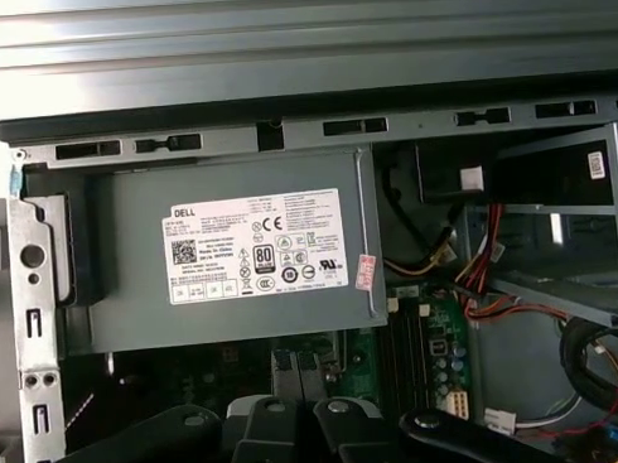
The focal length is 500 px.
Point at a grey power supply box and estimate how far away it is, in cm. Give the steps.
Pixel: (188, 276)
Edge pixels: (100, 261), (379, 234)
Apparent span = √((379 - 100)² + (261 - 234)²) = 280 px
Real span ≈ 12.1 cm
Depth = focal length × real span / apparent span = 500 × 12.1 / 280 = 21.6 cm
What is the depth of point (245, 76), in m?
0.379
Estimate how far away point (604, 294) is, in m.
0.255
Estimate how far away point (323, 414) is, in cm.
11.1
